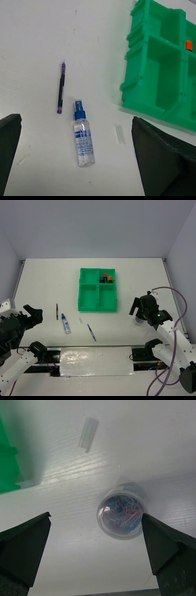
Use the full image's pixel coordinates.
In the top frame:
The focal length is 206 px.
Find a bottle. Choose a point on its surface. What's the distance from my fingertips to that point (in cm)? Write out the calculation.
Where the fingertips would meet: pixel (75, 120), depth ~ 14.9 cm
Bottle: pixel (83, 139), depth ~ 40.4 cm
Ahead = object depth - fingertip depth = 40.4 - 14.9 = 25.5 cm
Right of the fingertips ~ 0.6 cm
Down from the fingertips ~ 6.6 cm
Total distance = sqrt(ahead**2 + right**2 + down**2) = sqrt(25.5**2 + 0.6**2 + 6.6**2) = 26.3 cm
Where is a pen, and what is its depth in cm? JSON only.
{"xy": [61, 88], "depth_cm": 43.1}
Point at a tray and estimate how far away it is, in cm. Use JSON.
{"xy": [161, 82], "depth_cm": 53.1}
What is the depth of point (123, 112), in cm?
48.3
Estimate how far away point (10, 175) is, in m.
0.356
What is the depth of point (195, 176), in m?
0.064
